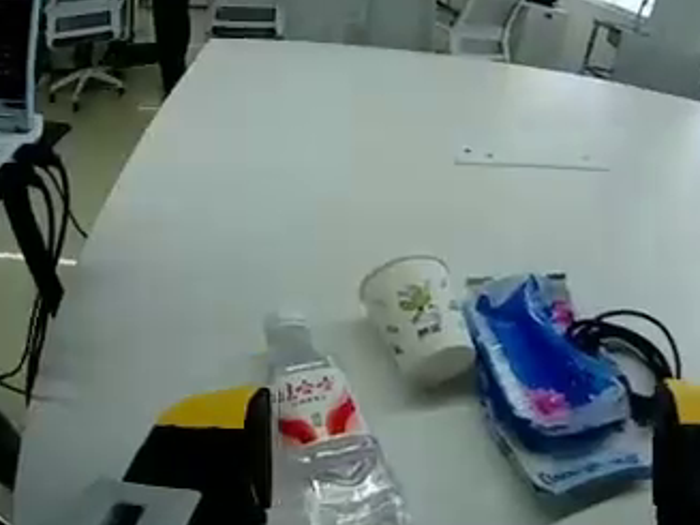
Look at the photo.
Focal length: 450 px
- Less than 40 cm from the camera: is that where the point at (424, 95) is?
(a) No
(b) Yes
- (a)
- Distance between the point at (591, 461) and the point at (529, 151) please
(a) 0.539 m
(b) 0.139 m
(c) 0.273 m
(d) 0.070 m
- (a)
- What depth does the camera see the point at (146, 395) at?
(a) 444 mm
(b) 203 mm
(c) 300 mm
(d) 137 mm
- (c)
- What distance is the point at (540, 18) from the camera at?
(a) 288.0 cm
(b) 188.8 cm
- (a)
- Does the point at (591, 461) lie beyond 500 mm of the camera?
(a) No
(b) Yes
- (a)
